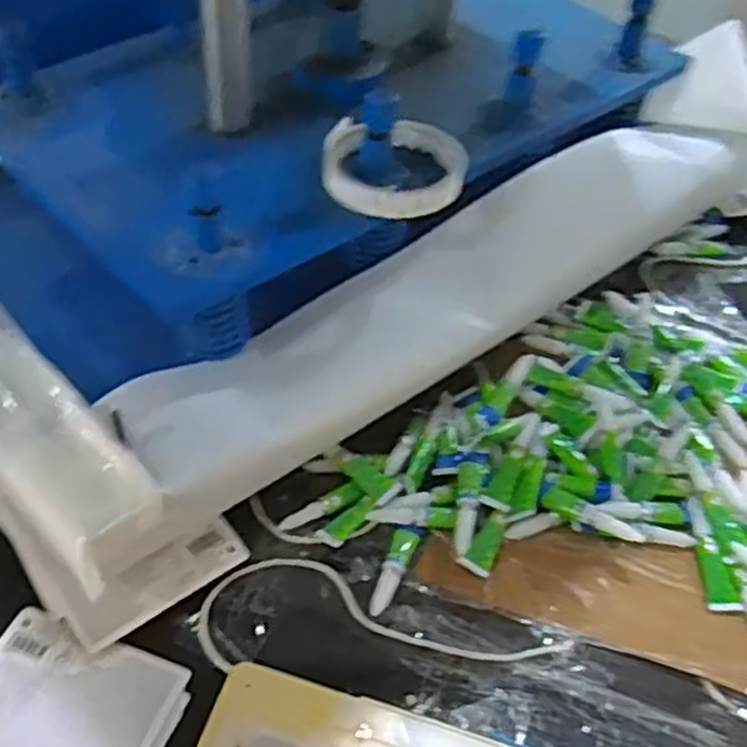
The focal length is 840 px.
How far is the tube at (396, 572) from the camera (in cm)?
53.8
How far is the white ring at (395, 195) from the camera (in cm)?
55.5
